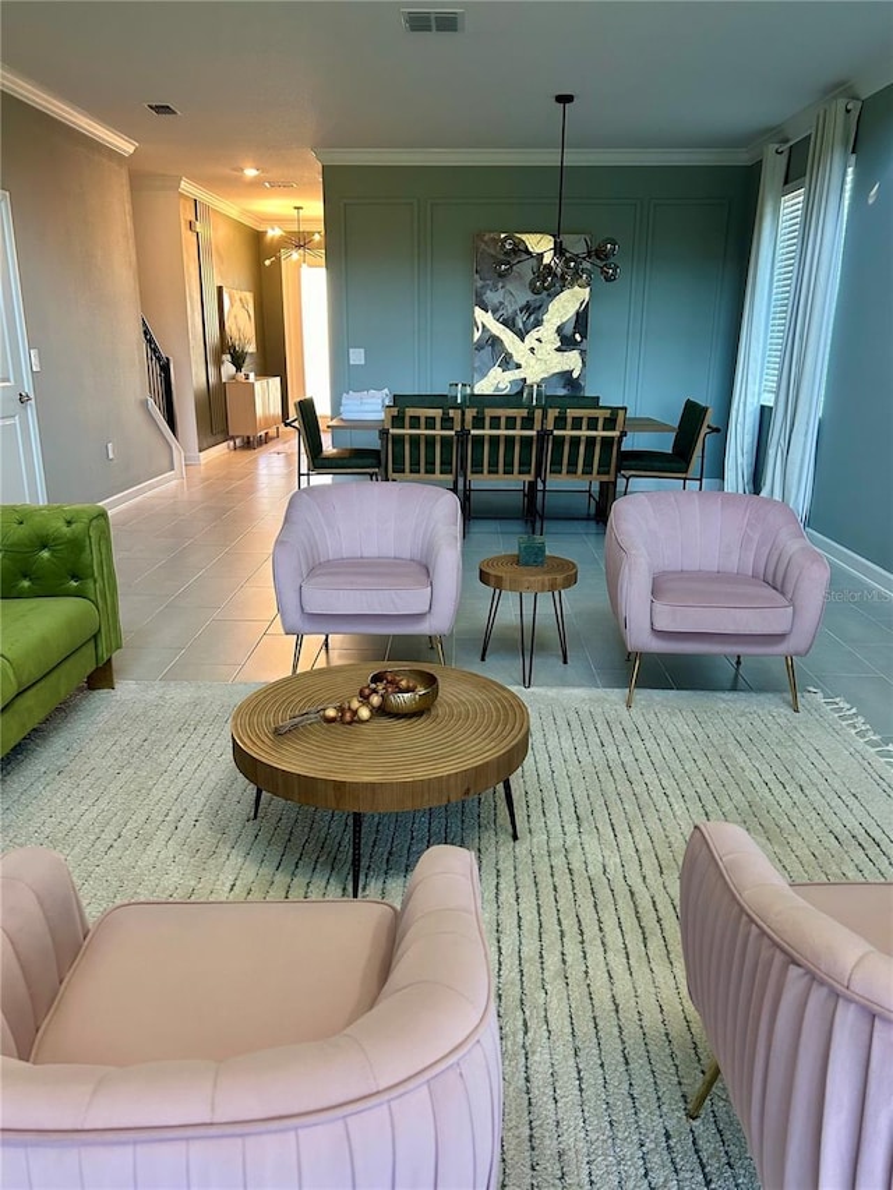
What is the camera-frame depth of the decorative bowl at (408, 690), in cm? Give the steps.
Edges: (368, 685), (438, 685)
Physical size across the line of sight ~ 18.4 cm
Size in pixels = 438 - 368 = 70 px
Focal length ~ 810 px
Distance = focal length * physical size / size in pixels = 810 * 18.4 / 70 = 212.9 cm
